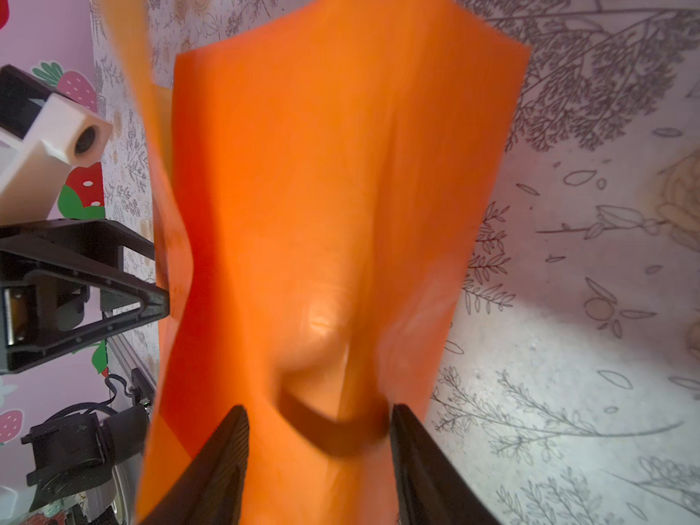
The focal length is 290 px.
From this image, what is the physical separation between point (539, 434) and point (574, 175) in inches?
3.87

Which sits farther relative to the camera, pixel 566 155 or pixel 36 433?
pixel 36 433

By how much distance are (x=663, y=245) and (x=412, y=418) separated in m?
0.096

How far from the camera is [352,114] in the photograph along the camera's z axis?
0.073 meters

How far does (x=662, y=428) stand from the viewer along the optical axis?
112 millimetres

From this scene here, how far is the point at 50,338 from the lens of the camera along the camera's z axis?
0.131m

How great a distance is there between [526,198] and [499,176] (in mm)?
13

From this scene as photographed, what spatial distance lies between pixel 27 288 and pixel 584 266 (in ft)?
0.759

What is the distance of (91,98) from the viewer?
49.1 cm

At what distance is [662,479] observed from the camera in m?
0.114

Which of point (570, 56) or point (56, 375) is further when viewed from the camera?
point (56, 375)

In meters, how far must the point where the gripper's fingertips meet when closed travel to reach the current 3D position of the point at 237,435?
0.027

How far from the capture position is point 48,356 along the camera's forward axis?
132 mm

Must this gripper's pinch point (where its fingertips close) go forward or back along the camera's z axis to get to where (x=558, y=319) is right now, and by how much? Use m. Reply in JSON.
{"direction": "forward", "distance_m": 0.029}

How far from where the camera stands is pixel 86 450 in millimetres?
340

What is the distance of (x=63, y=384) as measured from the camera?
0.581m

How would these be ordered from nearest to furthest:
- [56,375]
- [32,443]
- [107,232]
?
[107,232] < [32,443] < [56,375]

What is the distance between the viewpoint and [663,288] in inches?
4.20

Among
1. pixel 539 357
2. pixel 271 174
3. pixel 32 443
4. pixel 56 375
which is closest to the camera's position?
pixel 271 174

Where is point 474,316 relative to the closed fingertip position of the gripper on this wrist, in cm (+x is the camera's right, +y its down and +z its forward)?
(6.5, -2.6, 4.6)

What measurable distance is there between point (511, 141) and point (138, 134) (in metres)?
0.439

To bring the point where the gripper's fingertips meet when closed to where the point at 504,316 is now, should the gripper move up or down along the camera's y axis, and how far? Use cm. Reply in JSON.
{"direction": "up", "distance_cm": 2.7}

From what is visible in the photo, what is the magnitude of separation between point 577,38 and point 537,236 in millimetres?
64

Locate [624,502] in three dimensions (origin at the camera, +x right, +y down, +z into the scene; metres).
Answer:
(0.099, 0.082, 0.120)

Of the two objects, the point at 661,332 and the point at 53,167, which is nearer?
the point at 661,332

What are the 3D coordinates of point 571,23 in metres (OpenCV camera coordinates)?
(0.076, -0.078, 0.110)

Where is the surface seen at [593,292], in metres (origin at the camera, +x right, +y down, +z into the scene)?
(0.087, 0.010, 0.117)
